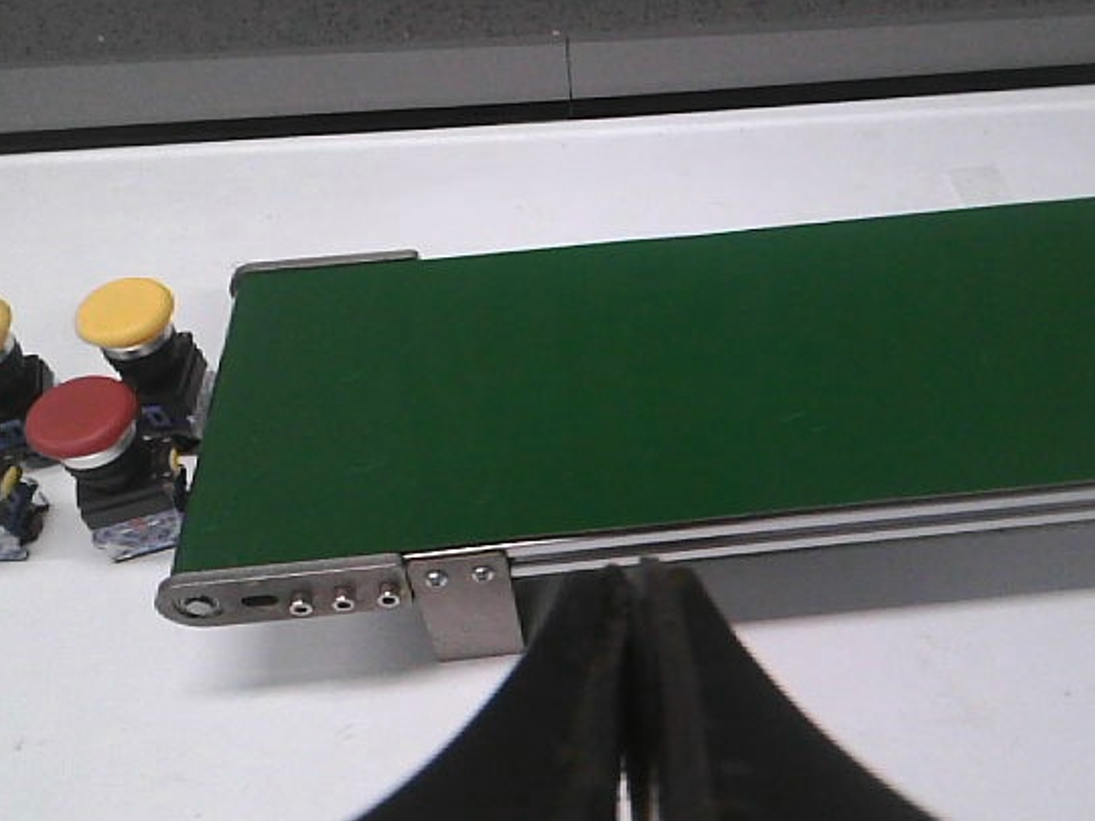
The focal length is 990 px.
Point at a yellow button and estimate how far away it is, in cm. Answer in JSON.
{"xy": [128, 311], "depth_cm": 40.2}
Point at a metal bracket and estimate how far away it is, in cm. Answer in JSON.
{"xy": [461, 588], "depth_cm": 34.3}
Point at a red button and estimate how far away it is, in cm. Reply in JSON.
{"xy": [84, 416], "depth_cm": 36.6}
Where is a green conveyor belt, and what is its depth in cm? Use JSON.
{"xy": [619, 386], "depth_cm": 37.8}
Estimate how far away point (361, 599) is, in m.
0.337
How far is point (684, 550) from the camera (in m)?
0.343
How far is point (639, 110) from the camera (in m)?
0.624
